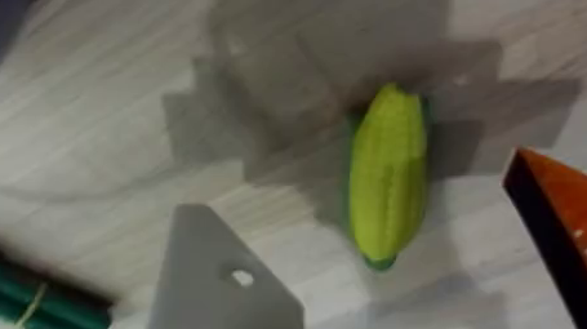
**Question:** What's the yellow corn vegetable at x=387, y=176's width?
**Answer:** The true width of the yellow corn vegetable at x=387, y=176 is 32 mm.

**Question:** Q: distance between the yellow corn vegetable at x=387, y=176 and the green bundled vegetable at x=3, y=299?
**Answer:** distance from the yellow corn vegetable at x=387, y=176 to the green bundled vegetable at x=3, y=299 is roughly 186 mm

